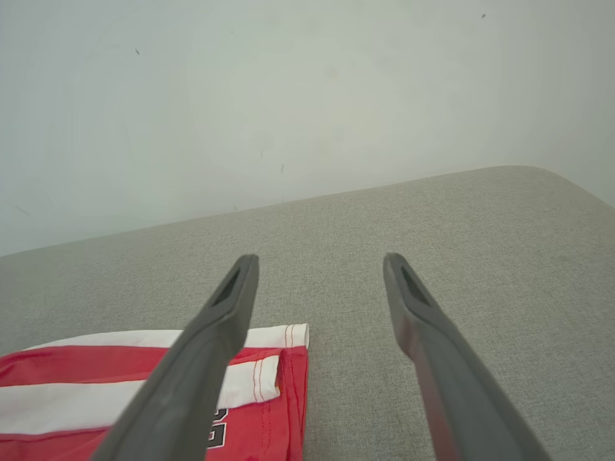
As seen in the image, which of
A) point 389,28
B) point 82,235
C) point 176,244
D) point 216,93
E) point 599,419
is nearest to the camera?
point 599,419

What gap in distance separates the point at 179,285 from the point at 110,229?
45.5 cm

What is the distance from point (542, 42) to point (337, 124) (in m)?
0.371

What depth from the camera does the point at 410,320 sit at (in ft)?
0.257

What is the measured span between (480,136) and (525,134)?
0.299 ft

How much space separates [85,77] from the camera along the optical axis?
0.542 meters

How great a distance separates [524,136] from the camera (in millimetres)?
574

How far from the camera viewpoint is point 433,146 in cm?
59.0

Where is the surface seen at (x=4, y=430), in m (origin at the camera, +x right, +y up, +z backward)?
(-0.207, -0.136, -0.214)

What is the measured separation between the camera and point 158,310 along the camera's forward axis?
0.322 metres

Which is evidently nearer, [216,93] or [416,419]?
[416,419]

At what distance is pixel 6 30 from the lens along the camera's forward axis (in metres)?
0.505

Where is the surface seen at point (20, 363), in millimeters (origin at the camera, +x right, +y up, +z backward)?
(-233, -108, -260)

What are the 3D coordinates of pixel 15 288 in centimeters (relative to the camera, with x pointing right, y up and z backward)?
(-38.5, -7.6, -42.5)

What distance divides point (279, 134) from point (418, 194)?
0.287 m

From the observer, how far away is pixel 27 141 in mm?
604

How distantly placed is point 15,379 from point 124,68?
1.588 ft

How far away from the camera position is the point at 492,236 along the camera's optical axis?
32.4cm

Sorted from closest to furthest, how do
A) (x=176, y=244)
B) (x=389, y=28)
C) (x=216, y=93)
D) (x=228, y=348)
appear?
(x=228, y=348)
(x=176, y=244)
(x=389, y=28)
(x=216, y=93)

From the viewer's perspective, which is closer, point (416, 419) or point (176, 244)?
point (416, 419)

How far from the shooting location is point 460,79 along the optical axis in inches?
20.59

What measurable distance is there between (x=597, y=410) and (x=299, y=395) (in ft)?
0.646

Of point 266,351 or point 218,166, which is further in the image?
point 218,166
